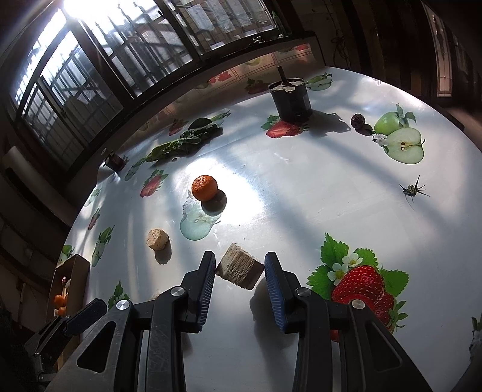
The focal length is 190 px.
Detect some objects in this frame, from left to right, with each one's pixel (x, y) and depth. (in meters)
1. orange tangerine: [204, 188]; 0.213 m
2. dark brown ball: [358, 121]; 0.184 m

